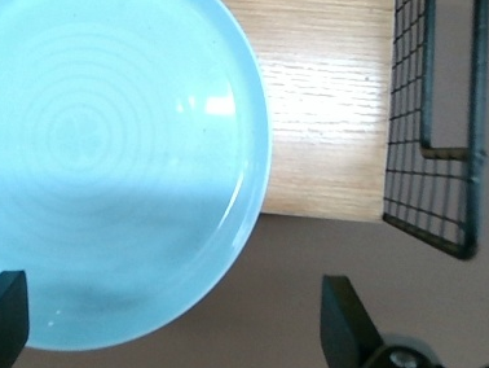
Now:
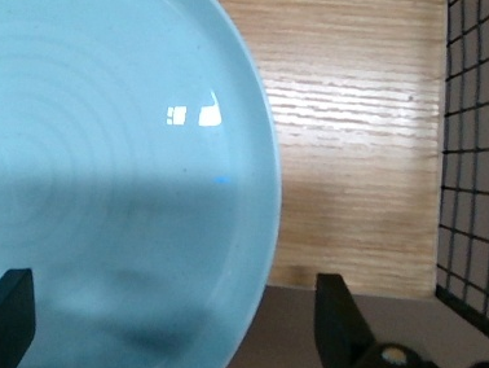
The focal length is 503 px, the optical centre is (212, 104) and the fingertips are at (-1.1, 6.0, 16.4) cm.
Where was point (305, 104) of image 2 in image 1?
[291, 83]
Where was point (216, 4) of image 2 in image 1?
[227, 11]
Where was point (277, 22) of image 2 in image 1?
[271, 24]
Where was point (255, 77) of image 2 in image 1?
[255, 66]
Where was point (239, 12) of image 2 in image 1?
[244, 16]
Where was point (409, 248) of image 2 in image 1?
[364, 185]
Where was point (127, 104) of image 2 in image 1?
[163, 84]
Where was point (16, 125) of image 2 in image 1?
[81, 98]
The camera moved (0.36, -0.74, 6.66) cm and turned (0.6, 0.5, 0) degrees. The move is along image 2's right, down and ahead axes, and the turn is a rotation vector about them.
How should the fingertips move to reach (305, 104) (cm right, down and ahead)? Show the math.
In image 1: (291, 83)
Lens distortion: small
Without the rotation = (291, 83) rotated by (-0.6, -0.5, 0) degrees = (286, 88)
Disparity in x = 286 − 305 = -19 px
Pixels from centre = 286 − 212 = 74 px
Depth = (focal length × move right − pixels from centre × move ahead) / disparity = (503 × 0.36 − 74 × 6.66) / (-19) = (181.08 − 492.84) / (-19) = -311.76 / (-19) = 16.4 cm
Right of the camera = (x − centre x) × depth / focal length = (305 − 212) × 16.4 / 503 = 3.0 cm
Down from the camera = (y − centre y) × depth / focal length = (104 − 104) × 16.4 / 503 = 0.0 cm
From the fingertips = (right, down, depth) − fingertips = (3.0, 0.0, 16.4) − (-1.1, 6.0, 16.4) = (4.1, -6.0, 0.0) cm
Would closing now pinch that exact spot? no
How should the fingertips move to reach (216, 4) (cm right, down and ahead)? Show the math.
In image 1: (227, 11)
Lens distortion: small, but the shift is too small to rely on once the turn is undone
Depth by eye ≈ 16.1 cm
Right of the camera = (x − centre x) × depth / focal length = (216 − 212) × 16.1 / 503 = 0.1 cm
Down from the camera = (y − centre y) × depth / focal length = (4 − 104) × 16.1 / 503 = -3.2 cm
From the fingertips = (right, down, depth) − fingertips = (0.1, -3.2, 16.1) − (-1.1, 6.0, 16.4) = (1.2, -9.2, -0.3) cm
Would closing now pinch that exact spot? no
